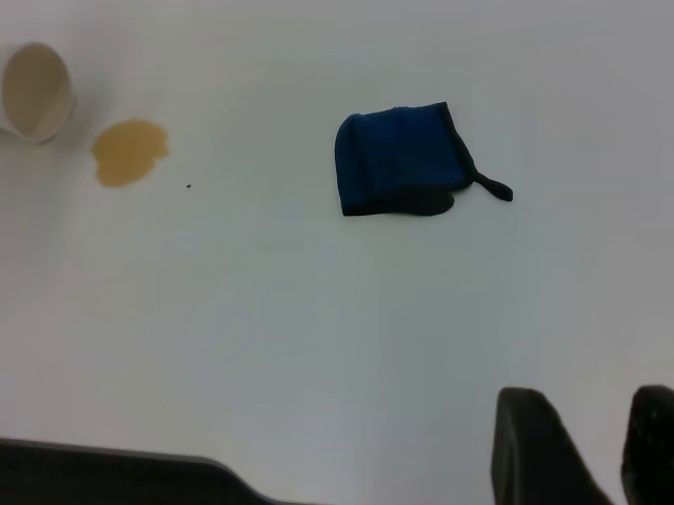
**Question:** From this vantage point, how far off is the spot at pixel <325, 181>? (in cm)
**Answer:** That's 60.1 centimetres.

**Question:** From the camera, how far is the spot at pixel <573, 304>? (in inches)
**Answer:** Roughly 20.9 inches from the viewpoint.

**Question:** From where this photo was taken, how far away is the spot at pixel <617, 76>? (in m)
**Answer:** Maybe 0.676 metres.

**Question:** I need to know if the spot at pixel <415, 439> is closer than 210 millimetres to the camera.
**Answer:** No.

